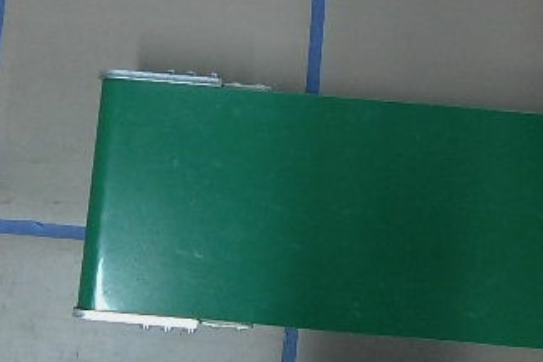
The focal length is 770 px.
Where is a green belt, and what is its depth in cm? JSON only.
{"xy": [249, 206], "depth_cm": 50.0}
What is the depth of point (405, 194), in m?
0.499
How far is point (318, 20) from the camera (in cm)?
58.7
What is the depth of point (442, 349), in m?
0.556
